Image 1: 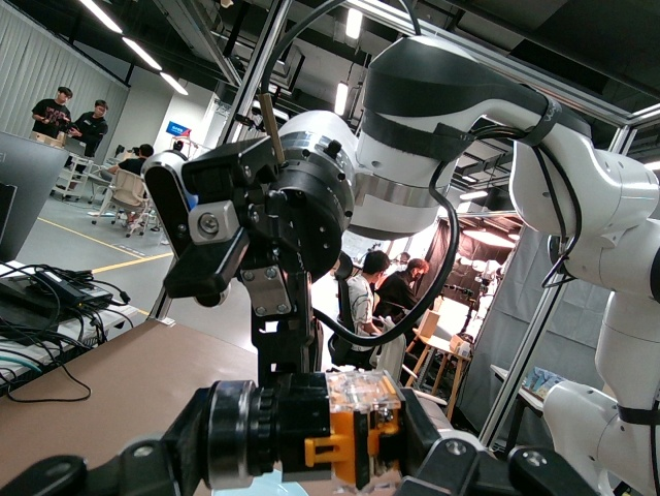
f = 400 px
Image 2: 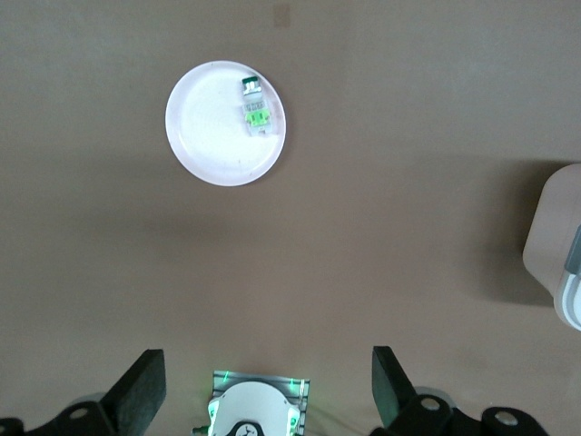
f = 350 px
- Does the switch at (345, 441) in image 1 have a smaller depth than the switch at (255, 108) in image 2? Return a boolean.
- true
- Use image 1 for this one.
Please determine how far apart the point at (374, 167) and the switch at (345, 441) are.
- 273 millimeters
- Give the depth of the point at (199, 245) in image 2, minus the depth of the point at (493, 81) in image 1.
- 277 millimeters
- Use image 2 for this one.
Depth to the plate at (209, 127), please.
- 551 millimeters
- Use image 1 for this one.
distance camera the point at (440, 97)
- 329 millimeters
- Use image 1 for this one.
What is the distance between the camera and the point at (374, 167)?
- 361 millimeters
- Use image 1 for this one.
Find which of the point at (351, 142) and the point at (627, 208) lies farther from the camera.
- the point at (627, 208)
